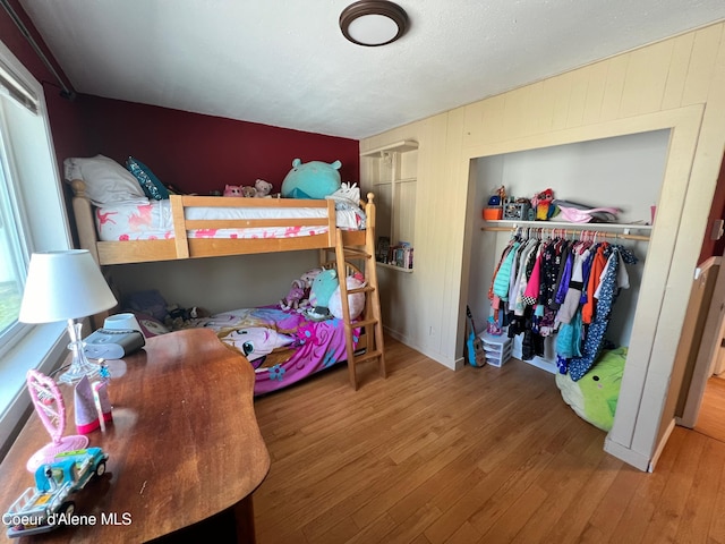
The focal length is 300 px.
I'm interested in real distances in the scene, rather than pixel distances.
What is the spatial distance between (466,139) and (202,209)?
2.03 metres

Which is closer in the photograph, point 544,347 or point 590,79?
point 590,79

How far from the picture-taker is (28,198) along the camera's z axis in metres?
1.49

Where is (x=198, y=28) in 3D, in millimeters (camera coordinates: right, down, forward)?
(-760, -1128, 1387)

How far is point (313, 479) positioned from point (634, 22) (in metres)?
2.73

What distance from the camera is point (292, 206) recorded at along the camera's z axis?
224cm

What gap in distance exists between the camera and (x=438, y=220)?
8.93ft

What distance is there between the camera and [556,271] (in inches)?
87.7

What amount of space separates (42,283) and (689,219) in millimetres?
2634

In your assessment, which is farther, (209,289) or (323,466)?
(209,289)

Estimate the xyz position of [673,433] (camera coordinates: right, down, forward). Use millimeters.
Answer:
(2103, 1092, 2021)

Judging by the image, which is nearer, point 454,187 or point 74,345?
point 74,345

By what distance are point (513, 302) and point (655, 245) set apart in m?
1.01

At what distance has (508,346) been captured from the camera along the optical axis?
293 cm

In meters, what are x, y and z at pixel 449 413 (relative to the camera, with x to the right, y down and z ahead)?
(0.64, 1.04, 2.21)

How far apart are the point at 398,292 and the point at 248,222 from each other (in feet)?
6.03

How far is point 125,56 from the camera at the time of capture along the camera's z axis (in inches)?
65.1

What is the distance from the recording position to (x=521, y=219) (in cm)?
255

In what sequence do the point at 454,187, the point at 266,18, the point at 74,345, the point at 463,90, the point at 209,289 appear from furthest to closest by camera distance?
the point at 209,289
the point at 454,187
the point at 463,90
the point at 266,18
the point at 74,345

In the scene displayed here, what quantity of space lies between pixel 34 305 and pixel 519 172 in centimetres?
324

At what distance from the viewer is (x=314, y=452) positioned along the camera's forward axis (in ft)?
6.08

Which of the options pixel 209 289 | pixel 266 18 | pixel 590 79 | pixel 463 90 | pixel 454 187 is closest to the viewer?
pixel 266 18

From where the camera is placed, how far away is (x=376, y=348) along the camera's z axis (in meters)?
2.88
